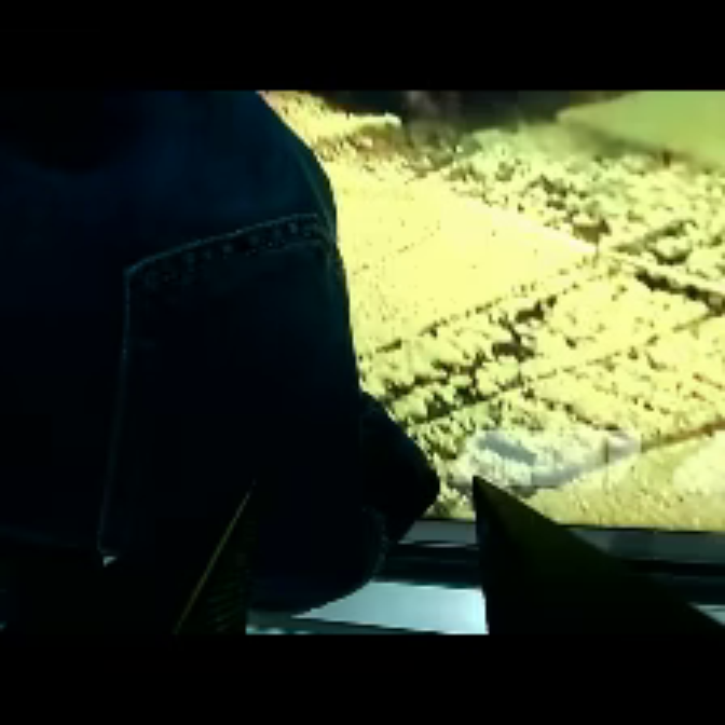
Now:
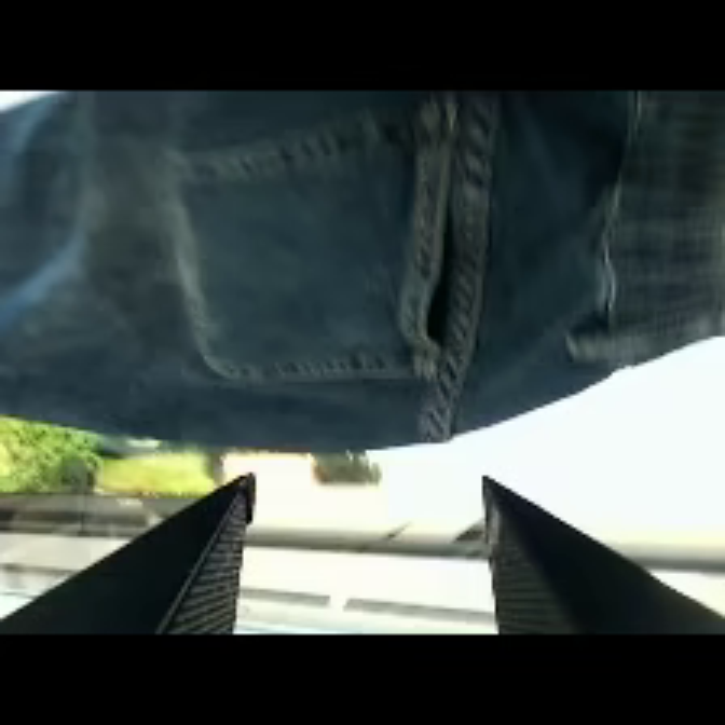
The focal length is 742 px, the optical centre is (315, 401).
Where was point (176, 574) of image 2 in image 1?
on the gripper
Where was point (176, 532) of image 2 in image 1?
on the gripper
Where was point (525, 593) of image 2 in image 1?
on the gripper
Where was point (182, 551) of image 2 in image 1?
on the gripper
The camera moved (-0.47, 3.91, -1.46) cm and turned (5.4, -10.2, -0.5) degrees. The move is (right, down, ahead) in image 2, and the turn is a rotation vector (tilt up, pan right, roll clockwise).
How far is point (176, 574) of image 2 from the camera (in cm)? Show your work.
Match in image 1: it moves with the camera, so can't triangulate
Depth ≈ 12.8 cm
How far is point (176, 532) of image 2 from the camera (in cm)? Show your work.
Match in image 1: it moves with the camera, so can't triangulate
Depth ≈ 13.9 cm
